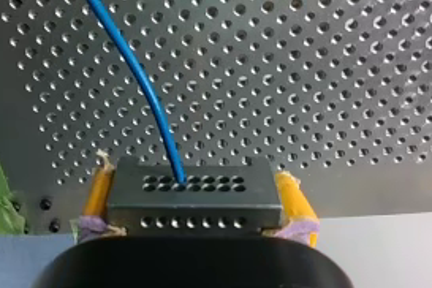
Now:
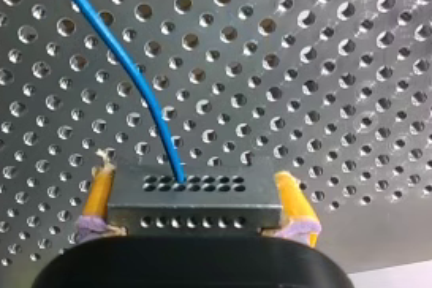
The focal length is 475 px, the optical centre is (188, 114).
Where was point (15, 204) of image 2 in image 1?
[143, 134]
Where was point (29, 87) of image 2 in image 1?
[174, 51]
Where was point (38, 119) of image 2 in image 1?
[175, 74]
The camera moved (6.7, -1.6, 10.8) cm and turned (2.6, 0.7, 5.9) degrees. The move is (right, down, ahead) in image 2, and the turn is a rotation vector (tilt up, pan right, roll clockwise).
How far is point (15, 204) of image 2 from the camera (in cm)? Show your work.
Same point in image 1: (143, 134)
Lens distortion: small
Without the rotation = (143, 134) rotated by (-2.6, -0.7, -5.9) degrees = (140, 160)
Disparity in x = 140 - 15 = 125 px
Pixels from centre = 140 - 188 = -48 px
Depth = (focal length * move right - pixels from centre * move ahead) / disparity = (475 * 6.7 - (-48) * 10.8) / 125 = (3182.5 - (-518.4)) / 125 = 3700.9 / 125 = 29.6 cm
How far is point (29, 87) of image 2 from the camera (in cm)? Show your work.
Same point in image 1: (174, 51)
Lens distortion: small
Without the rotation = (174, 51) rotated by (-2.6, -0.7, -5.9) degrees = (163, 75)
Disparity in x = 163 - 29 = 134 px
Pixels from centre = 163 - 188 = -25 px
Depth = (focal length * move right - pixels from centre * move ahead) / disparity = (475 * 6.7 - (-25) * 10.8) / 134 = (3182.5 - (-270)) / 134 = 3452.5 / 134 = 25.8 cm
